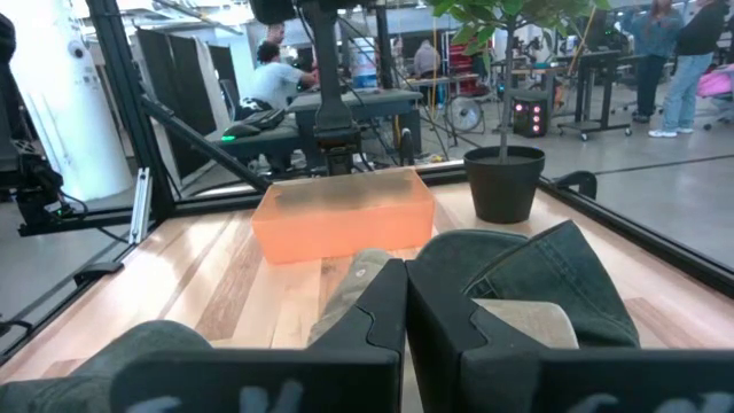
1. distance from camera to the spot at pixel (63, 233)? Answer in a sentence.
That's 0.74 metres.
2. distance from camera to the spot at pixel (549, 145)? Answer in a sentence.
That's 4.42 metres.
3. distance from camera to the spot at pixel (71, 149)? Answer in a sentence.
That's 3.50 metres.
4. distance from camera to the spot at pixel (590, 127)? Answer in a sentence.
That's 4.47 metres.
5. distance from camera to the spot at pixel (717, 182)? Answer in a sentence.
That's 2.95 metres.
